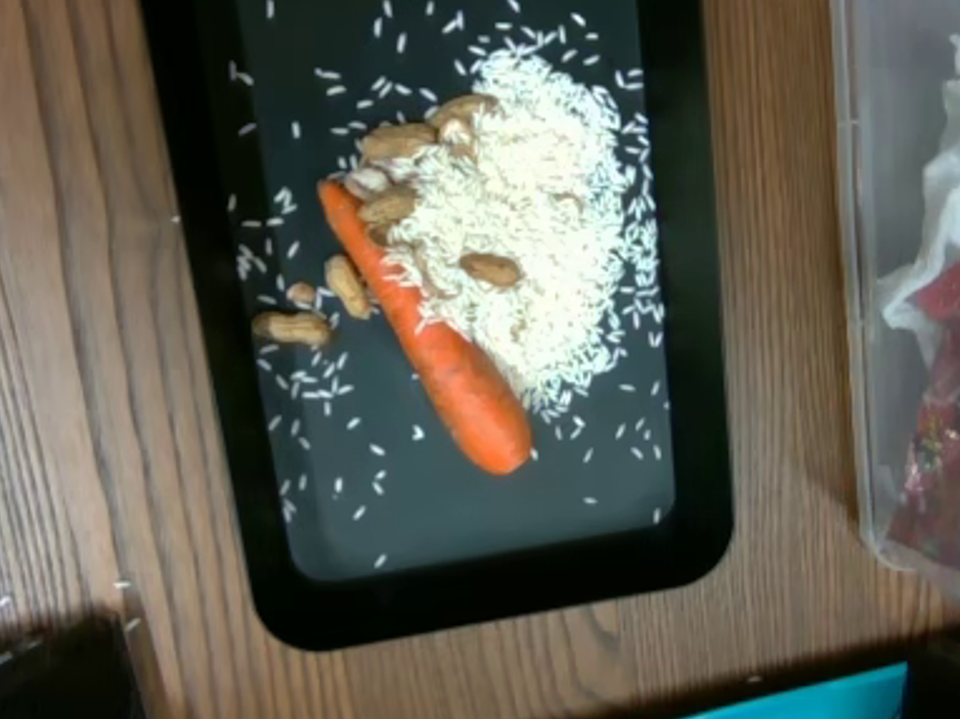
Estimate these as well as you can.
Input: What distance along the pointing axis separates the jaws from the black tray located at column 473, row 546, in meters? Return JSON.
Output: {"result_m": 0.209}
Input: How far to go forward till I'm level with the carrot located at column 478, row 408, in meters? Return JSON.
Output: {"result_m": 0.204}
Input: In the photo, does the black tray appear to the left of the hand? Return JSON.
Output: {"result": true}
Input: Determine the left-right offset of the carrot from the fingertips. [meters] Return JSON. Use signs: + is right.
Output: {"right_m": -0.015}
